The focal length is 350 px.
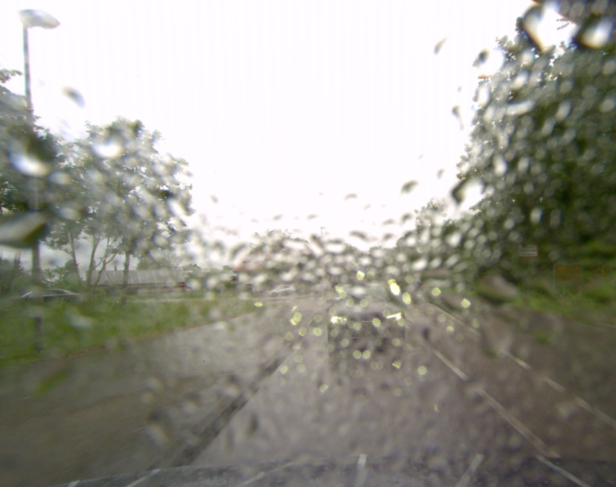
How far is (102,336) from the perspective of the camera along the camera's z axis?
9035 millimetres

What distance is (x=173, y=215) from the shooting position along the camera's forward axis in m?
17.1

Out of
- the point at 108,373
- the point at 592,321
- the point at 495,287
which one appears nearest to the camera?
the point at 108,373

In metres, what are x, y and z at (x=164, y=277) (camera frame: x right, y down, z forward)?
(-18.15, 4.73, 48.60)

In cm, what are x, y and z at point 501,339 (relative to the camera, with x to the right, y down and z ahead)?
(490, 240, 783)

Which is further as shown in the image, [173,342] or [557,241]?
[557,241]

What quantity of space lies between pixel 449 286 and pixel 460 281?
61.4 inches

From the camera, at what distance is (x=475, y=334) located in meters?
8.85

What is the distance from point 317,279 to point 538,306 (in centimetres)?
4094

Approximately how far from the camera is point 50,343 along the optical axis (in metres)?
8.47

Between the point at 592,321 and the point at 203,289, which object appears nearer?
the point at 592,321

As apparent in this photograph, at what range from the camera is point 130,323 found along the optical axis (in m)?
12.8

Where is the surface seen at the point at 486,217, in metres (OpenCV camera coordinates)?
(10.80, -1.57, 19.51)

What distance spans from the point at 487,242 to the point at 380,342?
17039 mm

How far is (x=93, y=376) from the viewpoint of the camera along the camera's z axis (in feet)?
20.6

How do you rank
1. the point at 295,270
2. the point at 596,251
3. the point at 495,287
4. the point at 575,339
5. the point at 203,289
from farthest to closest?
the point at 295,270 → the point at 203,289 → the point at 495,287 → the point at 596,251 → the point at 575,339

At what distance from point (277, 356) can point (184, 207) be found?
14454 mm

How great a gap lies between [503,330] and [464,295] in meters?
16.5

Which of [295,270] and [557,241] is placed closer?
[557,241]

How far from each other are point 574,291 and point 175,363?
17510mm

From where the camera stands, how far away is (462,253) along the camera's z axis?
101 feet

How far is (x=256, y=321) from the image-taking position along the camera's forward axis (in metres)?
13.7

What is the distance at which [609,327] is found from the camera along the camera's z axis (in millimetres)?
7731
